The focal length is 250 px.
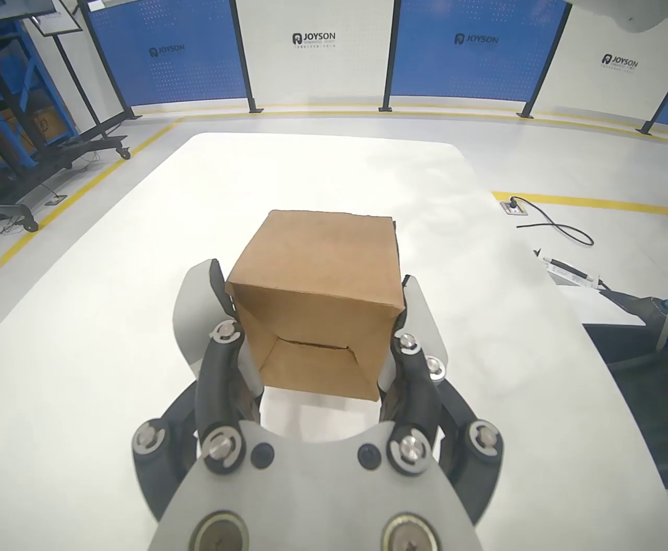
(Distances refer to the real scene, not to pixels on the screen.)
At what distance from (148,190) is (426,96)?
300.5 centimetres

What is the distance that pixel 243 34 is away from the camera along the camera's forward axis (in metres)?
2.164

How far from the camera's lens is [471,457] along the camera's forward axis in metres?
0.062

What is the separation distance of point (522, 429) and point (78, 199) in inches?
93.51

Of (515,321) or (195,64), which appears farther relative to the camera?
(195,64)

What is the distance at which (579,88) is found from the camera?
2.250m

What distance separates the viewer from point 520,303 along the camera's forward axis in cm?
25.4

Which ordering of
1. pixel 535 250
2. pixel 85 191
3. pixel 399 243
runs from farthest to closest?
pixel 85 191 > pixel 535 250 > pixel 399 243

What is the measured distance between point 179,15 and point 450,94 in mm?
2683

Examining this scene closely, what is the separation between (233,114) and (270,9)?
3.248 feet

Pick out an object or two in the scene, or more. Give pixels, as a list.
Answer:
- thin black cable [561,226]

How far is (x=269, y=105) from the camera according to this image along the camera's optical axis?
2.632 meters

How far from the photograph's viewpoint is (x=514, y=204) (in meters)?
1.416

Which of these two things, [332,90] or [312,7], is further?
[332,90]

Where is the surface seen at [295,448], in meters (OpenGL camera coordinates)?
(-0.006, -0.041, -0.059)

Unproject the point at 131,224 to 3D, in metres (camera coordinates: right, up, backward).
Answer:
(-0.262, 0.077, -0.337)

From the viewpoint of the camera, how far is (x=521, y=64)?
6.969ft

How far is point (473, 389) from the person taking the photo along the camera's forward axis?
0.194 m
